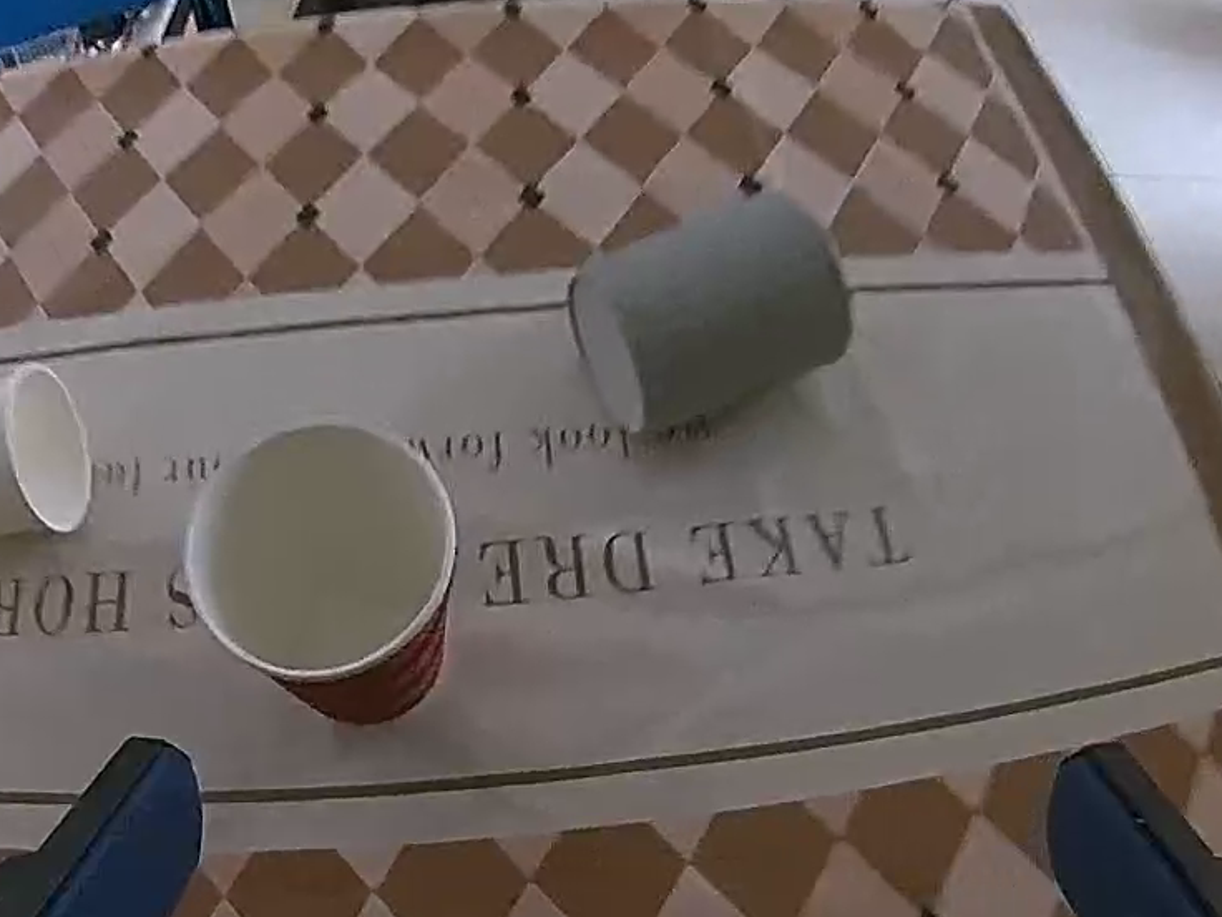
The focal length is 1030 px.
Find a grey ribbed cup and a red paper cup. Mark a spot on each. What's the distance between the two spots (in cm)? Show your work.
Grey ribbed cup: pixel (726, 306), depth ≈ 41.6 cm
Red paper cup: pixel (319, 545), depth ≈ 33.7 cm
Gap in the image plane ≈ 17.2 cm
Depth gap = 41.6 - 33.7 = 7.9 cm
Distance = √(gap in the image plane² + depth gap²) = √(17.2² + 7.9²) = 18.9 cm
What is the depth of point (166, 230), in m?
0.517
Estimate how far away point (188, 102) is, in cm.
56.9
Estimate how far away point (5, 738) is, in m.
0.374
